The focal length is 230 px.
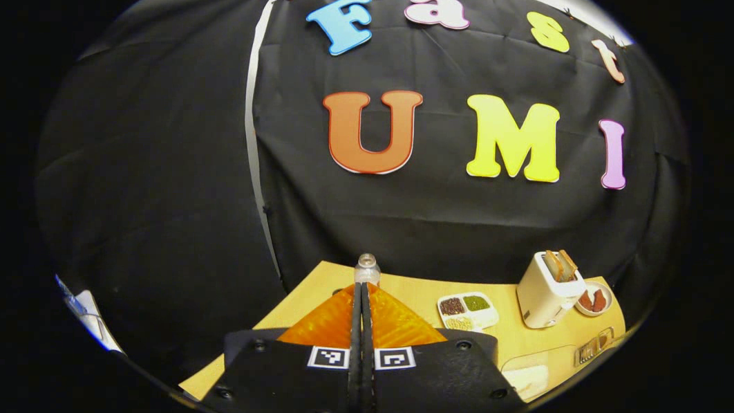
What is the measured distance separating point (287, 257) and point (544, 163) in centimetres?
108.8

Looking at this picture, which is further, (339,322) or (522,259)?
(522,259)

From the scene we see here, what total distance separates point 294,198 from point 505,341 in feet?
2.829

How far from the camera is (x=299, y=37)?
0.576 metres

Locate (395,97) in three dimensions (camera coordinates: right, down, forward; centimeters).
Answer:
(9.1, -39.1, 61.6)

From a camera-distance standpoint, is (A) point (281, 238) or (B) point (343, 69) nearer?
(B) point (343, 69)

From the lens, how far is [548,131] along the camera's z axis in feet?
1.667

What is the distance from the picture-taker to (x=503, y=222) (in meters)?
0.634

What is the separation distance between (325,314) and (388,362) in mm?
52

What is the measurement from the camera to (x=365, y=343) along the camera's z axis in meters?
0.075

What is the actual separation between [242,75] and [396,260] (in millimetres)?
980

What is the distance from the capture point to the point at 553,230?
1.890 ft

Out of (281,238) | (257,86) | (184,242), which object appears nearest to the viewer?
(184,242)

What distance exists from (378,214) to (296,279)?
0.562 meters

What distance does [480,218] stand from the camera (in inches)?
25.76

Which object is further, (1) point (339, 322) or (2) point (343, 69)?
(2) point (343, 69)

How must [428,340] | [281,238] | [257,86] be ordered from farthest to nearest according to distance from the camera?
1. [281,238]
2. [257,86]
3. [428,340]

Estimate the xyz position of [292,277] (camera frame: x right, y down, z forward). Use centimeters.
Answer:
(-35.3, 38.5, 95.2)

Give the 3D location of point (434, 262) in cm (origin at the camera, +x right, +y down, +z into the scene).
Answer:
(23.8, 22.8, 73.8)

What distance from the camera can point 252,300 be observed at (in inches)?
33.46

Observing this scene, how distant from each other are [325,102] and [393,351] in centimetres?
76.7

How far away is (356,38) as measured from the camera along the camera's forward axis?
55.7cm

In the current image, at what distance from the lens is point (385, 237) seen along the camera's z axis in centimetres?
75.5
